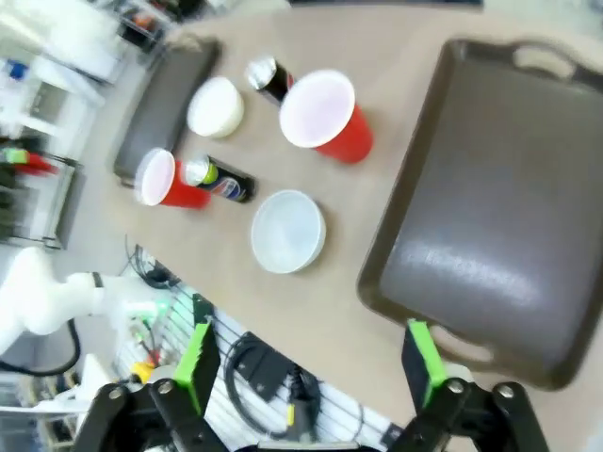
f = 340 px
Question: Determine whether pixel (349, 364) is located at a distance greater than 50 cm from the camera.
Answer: No

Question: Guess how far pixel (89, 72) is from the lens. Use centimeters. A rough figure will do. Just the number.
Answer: 304

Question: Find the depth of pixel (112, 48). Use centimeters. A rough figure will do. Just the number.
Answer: 313

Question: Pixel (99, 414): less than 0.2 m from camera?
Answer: Yes

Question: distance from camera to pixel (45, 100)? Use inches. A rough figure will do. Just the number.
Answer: 109

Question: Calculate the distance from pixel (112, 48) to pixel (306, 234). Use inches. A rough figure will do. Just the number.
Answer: 161

